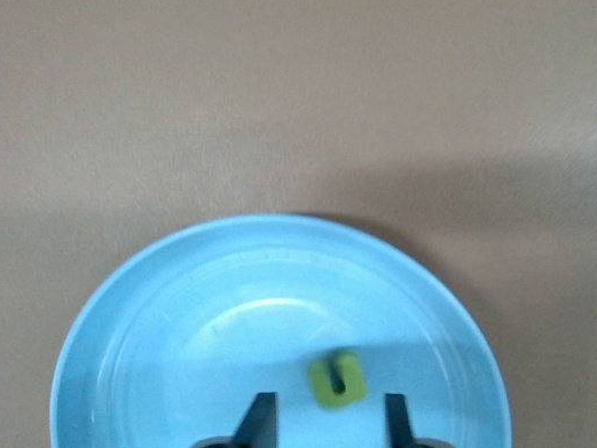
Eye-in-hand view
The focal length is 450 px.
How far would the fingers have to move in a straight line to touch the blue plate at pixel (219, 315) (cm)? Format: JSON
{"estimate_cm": 7.5}
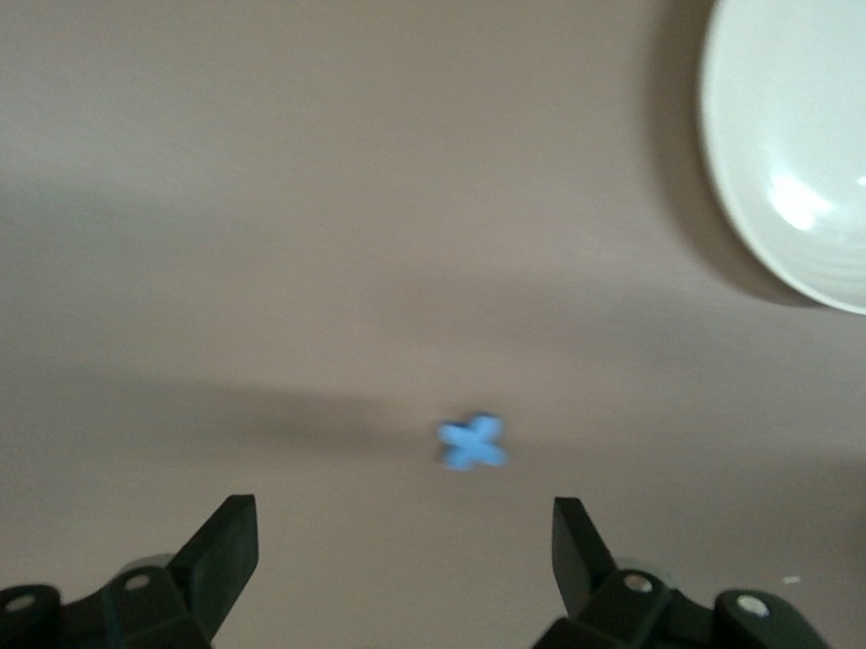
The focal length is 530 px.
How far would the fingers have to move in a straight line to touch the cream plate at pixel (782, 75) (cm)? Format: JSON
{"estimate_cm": 22.6}
